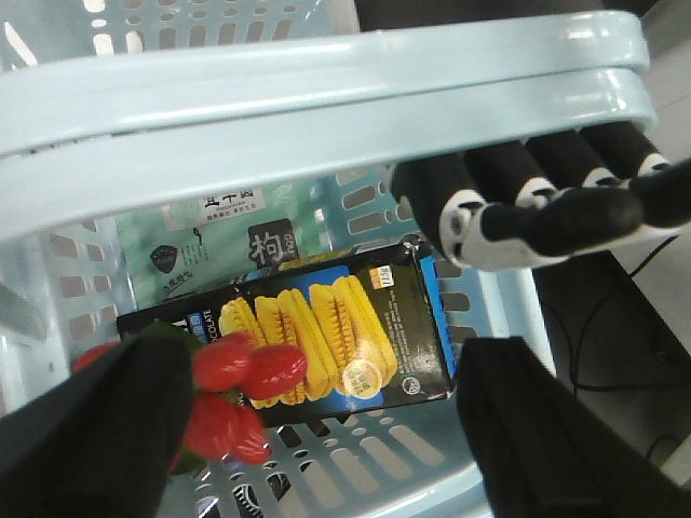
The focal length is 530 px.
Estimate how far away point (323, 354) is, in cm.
28.0
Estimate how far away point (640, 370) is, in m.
1.083
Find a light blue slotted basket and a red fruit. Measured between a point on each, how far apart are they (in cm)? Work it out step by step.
Light blue slotted basket: pixel (113, 132), depth ≈ 12.2 cm
Red fruit: pixel (221, 362), depth ≈ 25.8 cm
Gap in the image plane ≈ 8.5 cm
Depth gap = 25.8 - 12.2 = 13.6 cm
Total distance = √(gap in the image plane² + depth gap²) = √(8.5² + 13.6²) = 16.0 cm
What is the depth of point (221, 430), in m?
0.264
